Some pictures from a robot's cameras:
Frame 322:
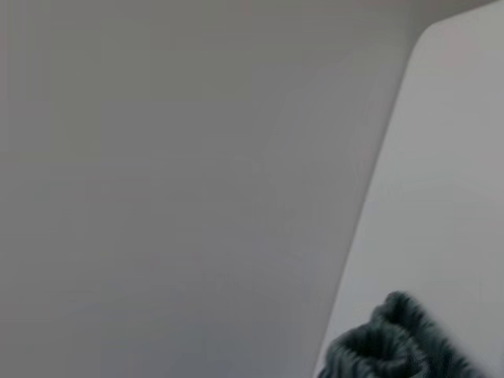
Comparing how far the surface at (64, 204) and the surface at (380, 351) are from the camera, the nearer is the surface at (380, 351).
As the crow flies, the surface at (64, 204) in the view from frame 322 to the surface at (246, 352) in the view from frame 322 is 22.4 cm.
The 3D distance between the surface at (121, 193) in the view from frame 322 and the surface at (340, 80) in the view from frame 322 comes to 22.1 cm.
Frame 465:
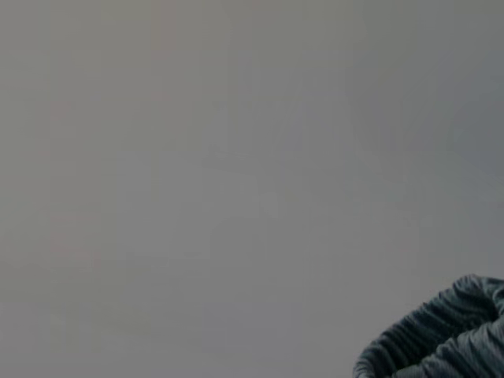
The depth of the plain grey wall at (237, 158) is 34.5 cm.
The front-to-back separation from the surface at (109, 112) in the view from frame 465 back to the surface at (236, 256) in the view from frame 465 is 7.6 cm.
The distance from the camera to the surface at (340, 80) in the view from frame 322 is 43.9 cm.
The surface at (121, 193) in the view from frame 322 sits 41.3 cm from the camera.
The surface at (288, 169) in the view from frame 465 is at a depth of 34.4 cm.
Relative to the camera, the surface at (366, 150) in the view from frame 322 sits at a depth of 45.8 cm.
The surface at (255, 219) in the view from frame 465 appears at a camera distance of 38.7 cm.
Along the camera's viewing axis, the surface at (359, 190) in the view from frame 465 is 34.4 cm out.
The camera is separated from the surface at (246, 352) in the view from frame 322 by 47.3 cm.
